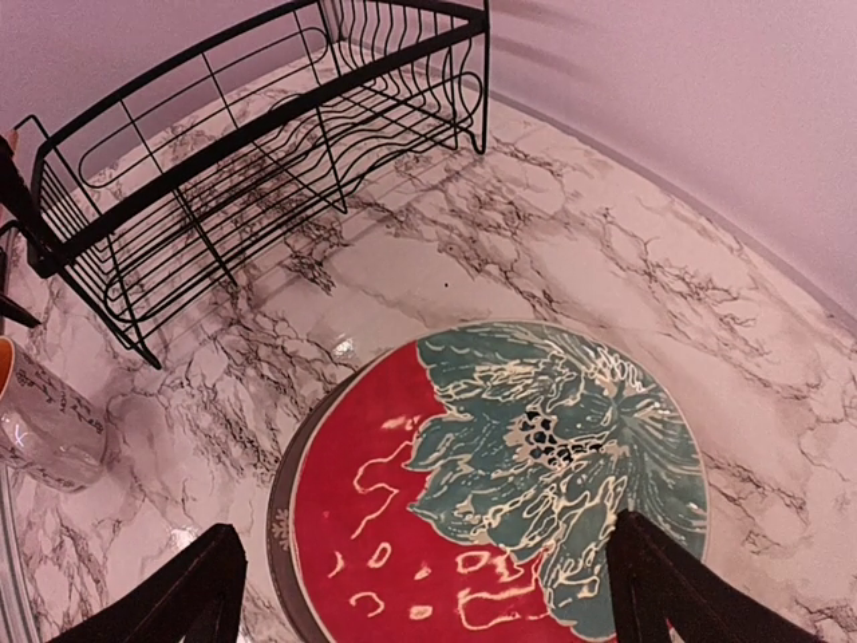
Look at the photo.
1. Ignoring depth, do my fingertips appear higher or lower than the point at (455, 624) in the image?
In the image, the fingertips appear higher than the point at (455, 624).
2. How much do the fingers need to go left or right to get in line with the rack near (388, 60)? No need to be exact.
Just about 0.02 m to the left.
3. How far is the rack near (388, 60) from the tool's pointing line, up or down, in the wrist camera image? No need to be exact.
0.12 m up in the wrist view.
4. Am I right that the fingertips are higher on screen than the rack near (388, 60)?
No.
